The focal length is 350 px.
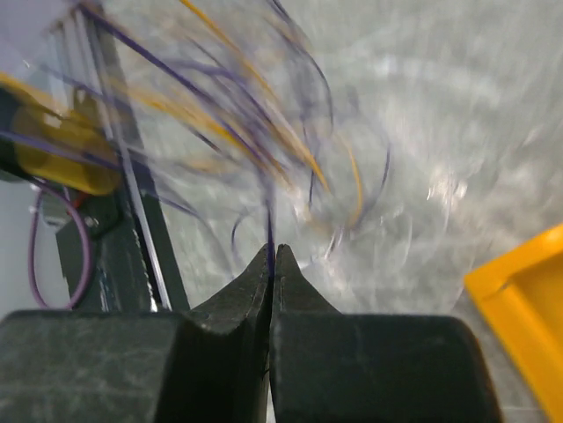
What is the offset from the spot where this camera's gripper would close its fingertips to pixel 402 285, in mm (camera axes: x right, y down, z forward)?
(88, 36, 100)

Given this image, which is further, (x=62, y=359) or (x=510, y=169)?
(x=510, y=169)

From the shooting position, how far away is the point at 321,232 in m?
0.29

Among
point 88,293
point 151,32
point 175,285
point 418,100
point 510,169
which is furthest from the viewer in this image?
point 151,32

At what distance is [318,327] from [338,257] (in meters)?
0.25

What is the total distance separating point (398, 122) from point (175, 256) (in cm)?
24.6

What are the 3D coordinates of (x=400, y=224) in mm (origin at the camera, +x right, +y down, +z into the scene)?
(84, 11, 259)

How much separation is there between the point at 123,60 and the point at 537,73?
0.47 meters

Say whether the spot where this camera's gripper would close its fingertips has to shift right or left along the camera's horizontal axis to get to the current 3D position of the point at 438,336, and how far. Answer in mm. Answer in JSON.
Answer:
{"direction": "right", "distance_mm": 19}

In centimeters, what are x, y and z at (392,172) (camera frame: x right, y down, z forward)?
(8.2, -2.9, 27.0)

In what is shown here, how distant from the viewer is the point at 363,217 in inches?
10.73

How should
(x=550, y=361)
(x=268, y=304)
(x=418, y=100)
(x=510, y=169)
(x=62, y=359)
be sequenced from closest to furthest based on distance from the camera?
(x=62, y=359)
(x=268, y=304)
(x=550, y=361)
(x=510, y=169)
(x=418, y=100)

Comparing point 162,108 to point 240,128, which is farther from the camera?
point 162,108

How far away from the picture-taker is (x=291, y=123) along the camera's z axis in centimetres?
32.1

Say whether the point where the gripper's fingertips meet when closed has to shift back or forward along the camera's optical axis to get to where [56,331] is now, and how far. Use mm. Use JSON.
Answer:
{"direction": "back", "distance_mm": 116}

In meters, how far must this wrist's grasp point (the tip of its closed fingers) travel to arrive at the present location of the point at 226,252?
0.18

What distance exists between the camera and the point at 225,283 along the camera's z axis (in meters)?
0.32

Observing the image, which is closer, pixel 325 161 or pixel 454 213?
pixel 454 213

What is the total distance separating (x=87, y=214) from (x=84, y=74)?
22.3cm

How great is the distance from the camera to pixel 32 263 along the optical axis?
450 mm

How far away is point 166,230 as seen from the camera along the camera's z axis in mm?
364

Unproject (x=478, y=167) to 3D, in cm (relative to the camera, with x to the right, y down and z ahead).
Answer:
(13.5, -3.0, 24.3)

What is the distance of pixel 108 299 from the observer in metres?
0.38

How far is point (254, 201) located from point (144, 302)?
0.16 meters

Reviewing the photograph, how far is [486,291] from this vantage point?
19.2 cm

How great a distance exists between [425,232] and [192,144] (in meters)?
0.25

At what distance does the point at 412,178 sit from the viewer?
0.859ft
